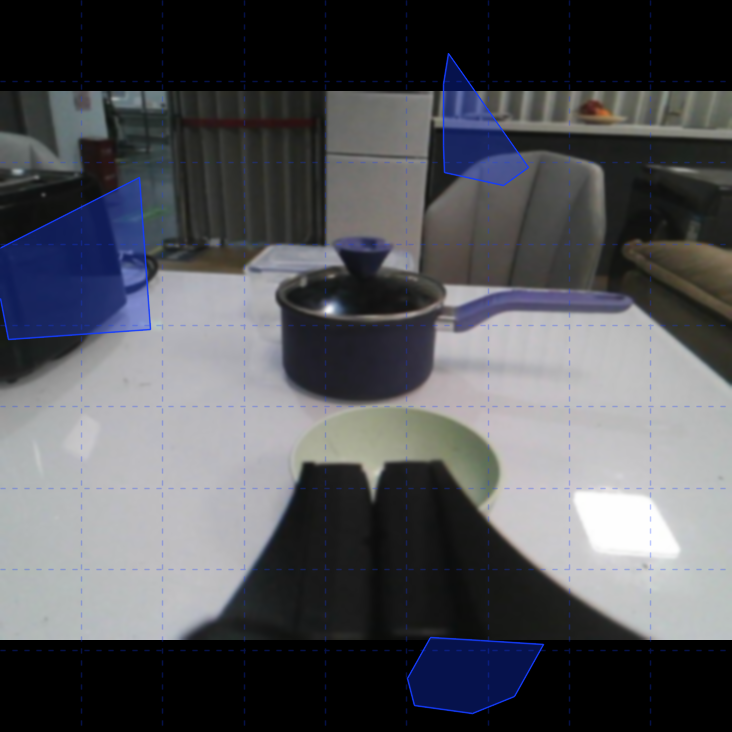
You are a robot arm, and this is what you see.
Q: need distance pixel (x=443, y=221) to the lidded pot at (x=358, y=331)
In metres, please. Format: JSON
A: {"estimate_m": 0.798}
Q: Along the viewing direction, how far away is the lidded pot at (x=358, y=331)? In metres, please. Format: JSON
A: {"estimate_m": 0.503}
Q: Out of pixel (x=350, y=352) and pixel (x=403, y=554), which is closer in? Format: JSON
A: {"estimate": "pixel (x=403, y=554)"}
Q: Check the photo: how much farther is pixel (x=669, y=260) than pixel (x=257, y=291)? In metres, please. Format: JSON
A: {"estimate_m": 0.547}
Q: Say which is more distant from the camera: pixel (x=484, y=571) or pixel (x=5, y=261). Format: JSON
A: {"estimate": "pixel (x=5, y=261)"}
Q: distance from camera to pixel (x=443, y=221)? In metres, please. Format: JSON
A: {"estimate_m": 1.234}
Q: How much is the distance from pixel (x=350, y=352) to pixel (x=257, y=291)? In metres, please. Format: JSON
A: {"estimate_m": 0.235}
